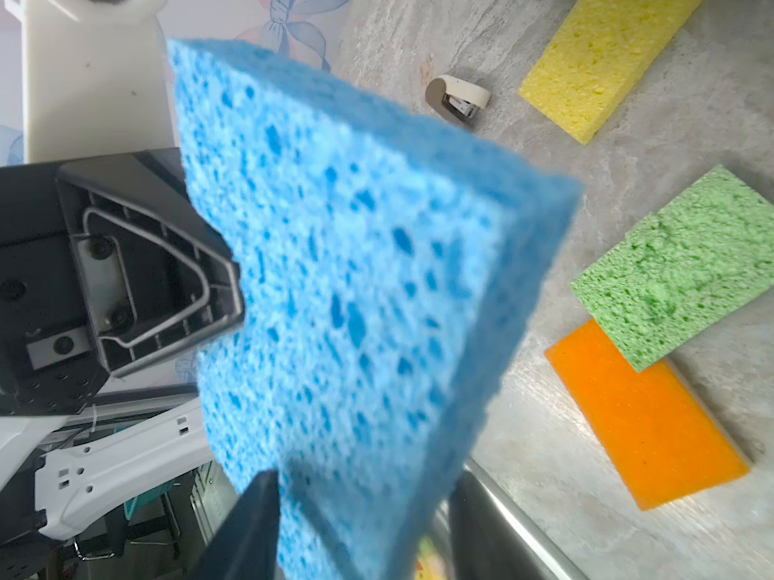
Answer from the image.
From the fingertips, the distance to the blue sponge at (393, 228) comes to 2.6 in.
Relative to the jaws, the side-to-side position of the light green sponge at (719, 246) is 8.8 in right.
In my own camera frame, to point at the yellow sponge at (625, 17) I have to go up.
Relative to the jaws, the side-to-side position of the yellow sponge at (625, 17) is 7.8 in right.
Relative to the gripper, the orange sponge at (672, 452) is on the right.
